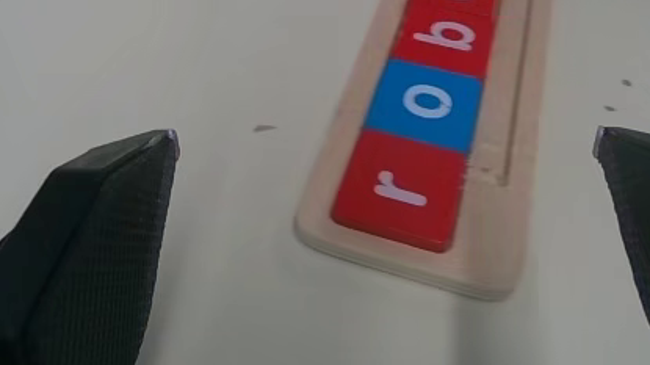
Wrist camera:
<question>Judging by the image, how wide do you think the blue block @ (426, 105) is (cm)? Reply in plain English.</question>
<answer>Around 2.9 centimetres across.</answer>
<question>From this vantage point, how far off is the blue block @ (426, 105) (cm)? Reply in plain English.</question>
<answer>The depth is 17.5 centimetres.</answer>
